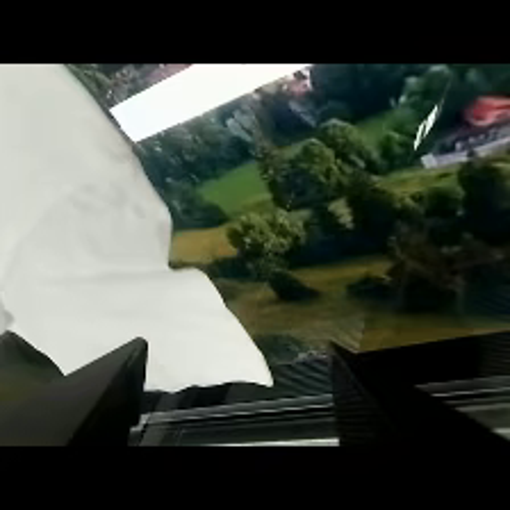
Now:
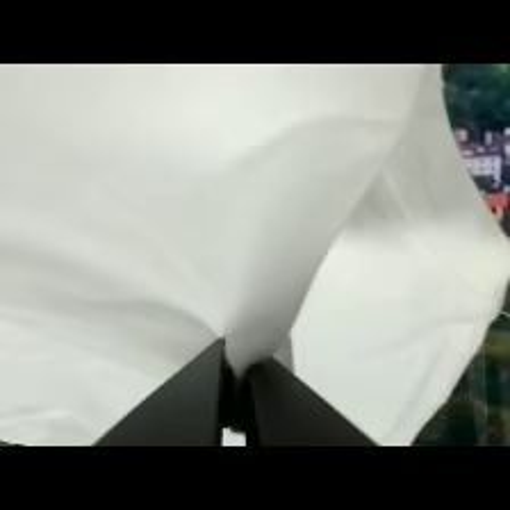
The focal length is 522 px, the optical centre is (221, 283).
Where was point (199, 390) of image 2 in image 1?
on the gripper
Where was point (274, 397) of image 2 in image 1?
on the gripper
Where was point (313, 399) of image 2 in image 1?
on the gripper
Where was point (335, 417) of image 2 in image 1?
on the gripper
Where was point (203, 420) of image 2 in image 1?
on the gripper
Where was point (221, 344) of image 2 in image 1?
on the gripper
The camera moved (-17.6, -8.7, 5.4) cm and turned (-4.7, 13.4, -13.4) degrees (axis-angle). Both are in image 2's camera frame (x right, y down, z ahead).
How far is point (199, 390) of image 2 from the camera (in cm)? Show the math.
Same point in image 1: it moves with the camera, so can't triangulate
Estimated depth ≈ 12.3 cm
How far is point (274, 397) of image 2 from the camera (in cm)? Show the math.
Same point in image 1: it moves with the camera, so can't triangulate
Estimated depth ≈ 12.0 cm
